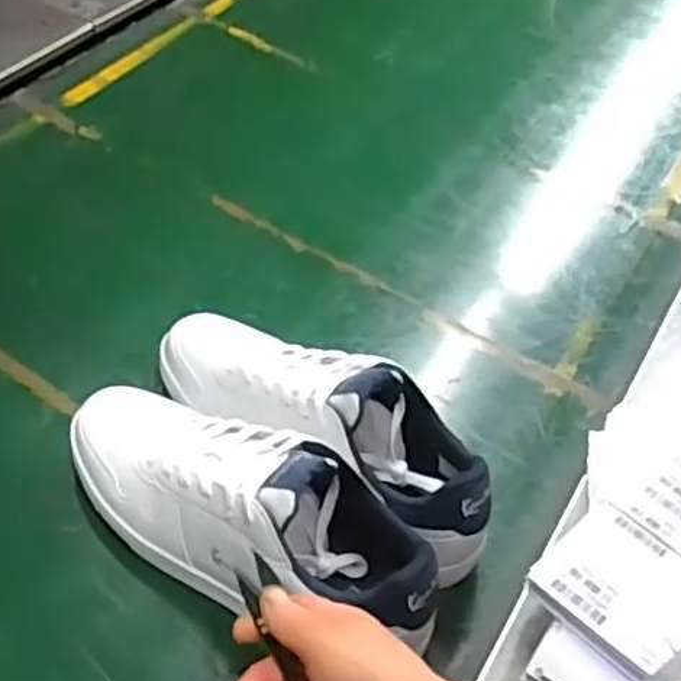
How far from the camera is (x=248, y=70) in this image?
1.06m

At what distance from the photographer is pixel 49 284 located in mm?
780

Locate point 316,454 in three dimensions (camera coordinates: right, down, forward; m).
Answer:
(-0.016, 0.075, 0.536)

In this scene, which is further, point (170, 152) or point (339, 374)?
point (170, 152)

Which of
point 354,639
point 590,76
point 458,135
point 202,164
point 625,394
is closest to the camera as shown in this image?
point 354,639

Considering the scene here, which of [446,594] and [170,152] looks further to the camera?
[170,152]

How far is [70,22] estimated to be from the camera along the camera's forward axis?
1.05 meters

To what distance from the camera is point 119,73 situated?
1023 millimetres

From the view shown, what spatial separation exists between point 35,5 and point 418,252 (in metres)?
0.58

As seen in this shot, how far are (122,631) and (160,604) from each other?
1.22 inches

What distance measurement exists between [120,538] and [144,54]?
2.243ft

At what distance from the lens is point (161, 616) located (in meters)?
0.56

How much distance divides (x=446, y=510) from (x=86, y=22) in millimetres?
816

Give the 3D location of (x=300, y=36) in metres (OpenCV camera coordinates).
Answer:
(-0.055, -0.386, 1.140)

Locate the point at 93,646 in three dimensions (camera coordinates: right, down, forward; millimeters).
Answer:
(-169, 210, 543)

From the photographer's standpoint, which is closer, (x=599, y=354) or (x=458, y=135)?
(x=599, y=354)

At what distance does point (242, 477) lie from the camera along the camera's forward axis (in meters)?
0.53

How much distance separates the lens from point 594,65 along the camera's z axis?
1150mm

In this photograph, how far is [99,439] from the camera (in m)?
0.60

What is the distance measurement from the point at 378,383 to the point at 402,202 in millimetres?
403

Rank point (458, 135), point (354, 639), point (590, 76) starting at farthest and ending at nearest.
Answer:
point (590, 76) > point (458, 135) > point (354, 639)

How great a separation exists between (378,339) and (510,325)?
12.8 centimetres

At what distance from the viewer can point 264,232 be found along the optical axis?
0.86m
